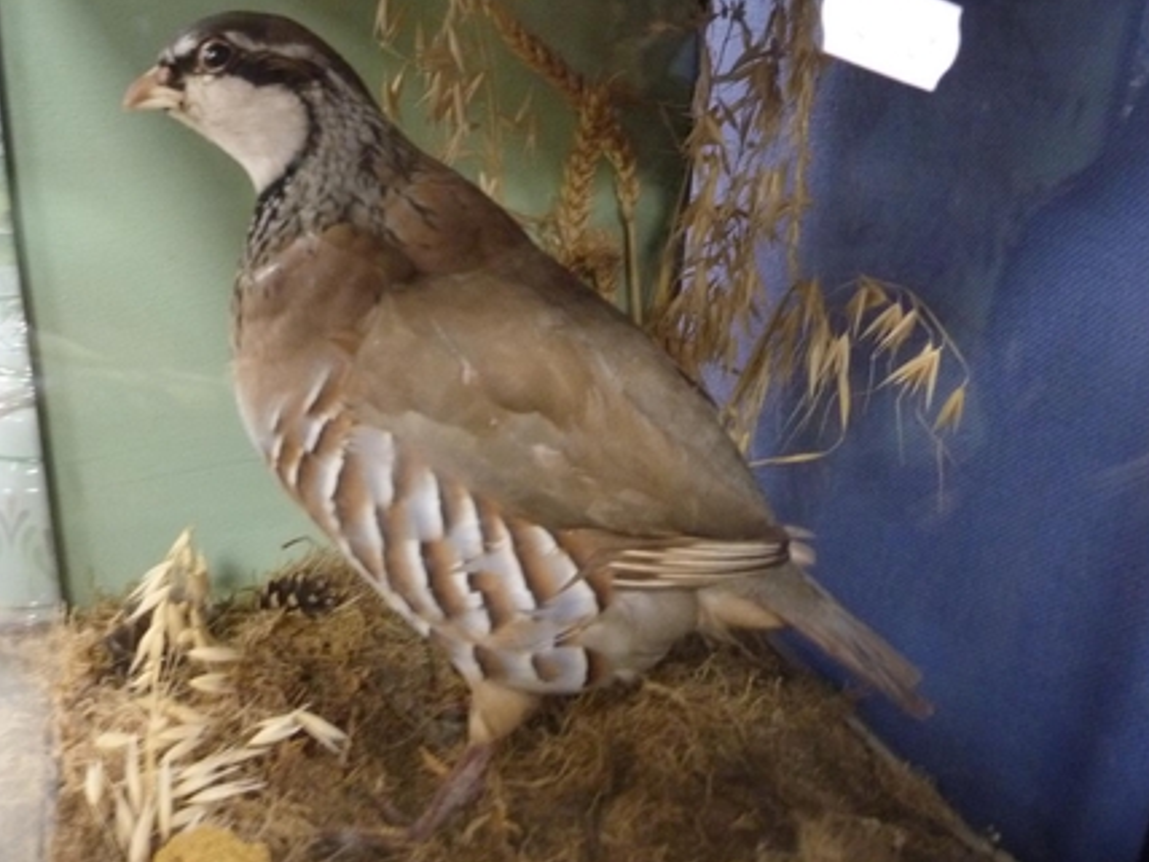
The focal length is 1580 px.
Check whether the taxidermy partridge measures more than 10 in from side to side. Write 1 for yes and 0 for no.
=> 0
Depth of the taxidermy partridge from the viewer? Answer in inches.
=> 19.3
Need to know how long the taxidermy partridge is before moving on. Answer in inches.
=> 12.2
